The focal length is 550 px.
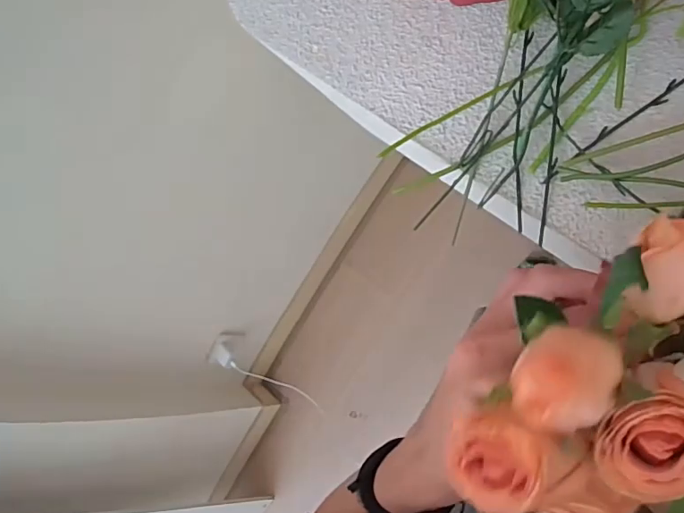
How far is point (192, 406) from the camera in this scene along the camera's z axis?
1.365m

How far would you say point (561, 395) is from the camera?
0.395ft

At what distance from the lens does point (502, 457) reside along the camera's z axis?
0.140 m

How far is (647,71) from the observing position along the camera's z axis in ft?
1.167

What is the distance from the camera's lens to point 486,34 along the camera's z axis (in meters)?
0.428

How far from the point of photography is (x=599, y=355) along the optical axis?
124mm

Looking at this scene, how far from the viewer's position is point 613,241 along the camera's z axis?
35.6cm

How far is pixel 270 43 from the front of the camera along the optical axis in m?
0.546

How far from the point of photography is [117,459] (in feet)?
4.255
